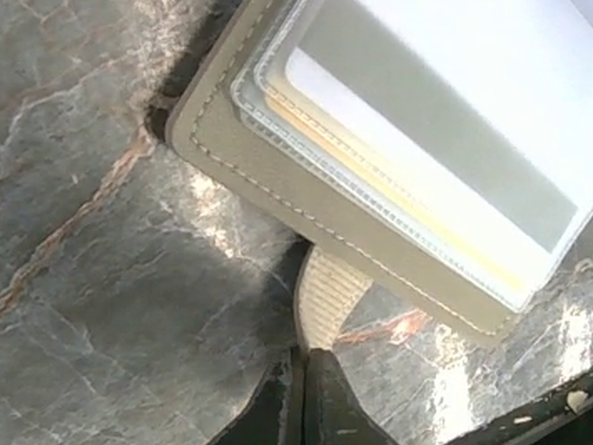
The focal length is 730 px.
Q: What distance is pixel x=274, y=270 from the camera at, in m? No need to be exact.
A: 0.15
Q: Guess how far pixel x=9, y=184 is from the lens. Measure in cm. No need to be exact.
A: 12
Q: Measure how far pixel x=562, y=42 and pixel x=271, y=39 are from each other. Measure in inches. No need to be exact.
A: 3
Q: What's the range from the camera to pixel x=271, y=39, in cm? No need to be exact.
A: 13
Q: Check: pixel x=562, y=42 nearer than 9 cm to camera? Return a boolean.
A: false
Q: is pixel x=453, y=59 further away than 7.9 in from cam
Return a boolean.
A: false
